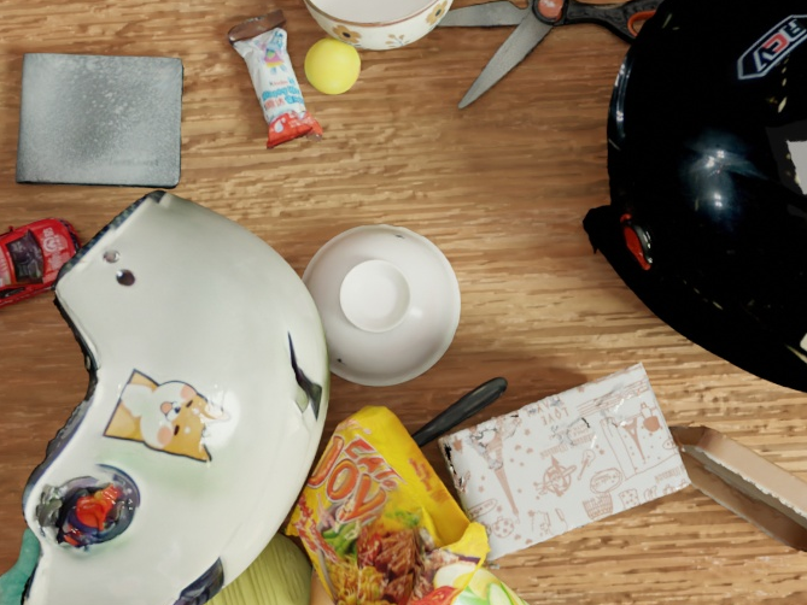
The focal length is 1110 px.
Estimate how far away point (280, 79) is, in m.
0.793
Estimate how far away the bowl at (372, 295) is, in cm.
77.0
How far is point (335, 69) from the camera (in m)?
0.778
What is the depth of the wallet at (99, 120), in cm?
81.2
